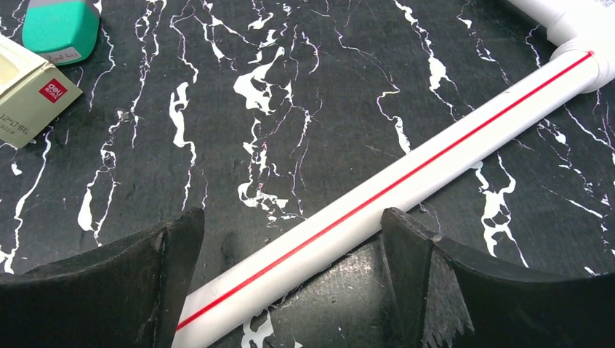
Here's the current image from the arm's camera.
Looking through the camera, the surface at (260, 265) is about 15cm away.
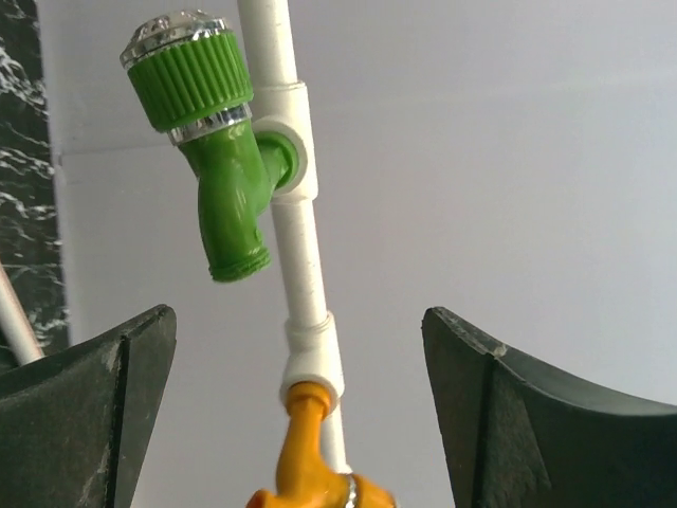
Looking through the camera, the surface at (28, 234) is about 58cm away.
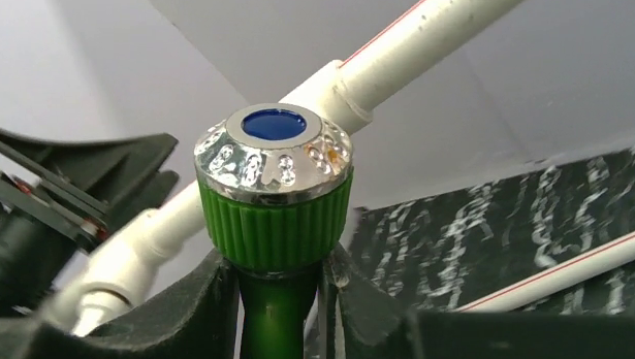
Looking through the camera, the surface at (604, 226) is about 52cm away.
